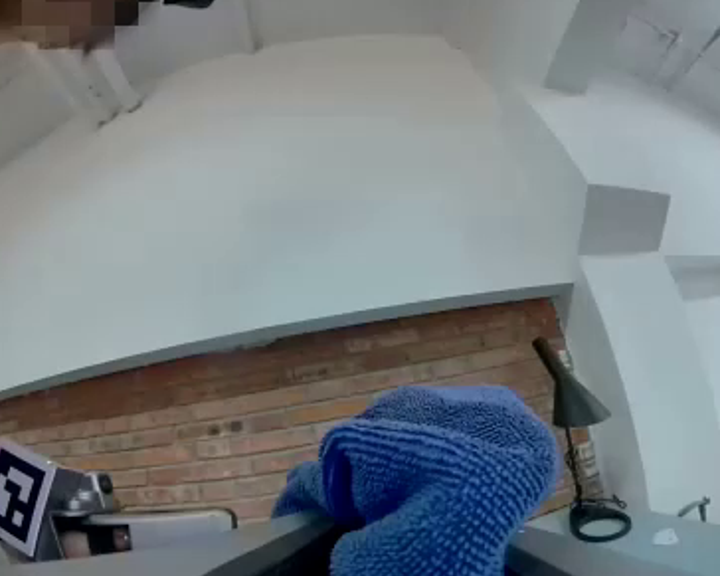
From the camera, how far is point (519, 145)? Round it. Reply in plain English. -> In this image, the depth of point (519, 145) is roughly 103 cm.
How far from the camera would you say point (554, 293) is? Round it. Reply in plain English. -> The z-distance from the camera to point (554, 293) is 86 cm.
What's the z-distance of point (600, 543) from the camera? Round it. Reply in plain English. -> Judging by eye, point (600, 543) is 36 cm from the camera.
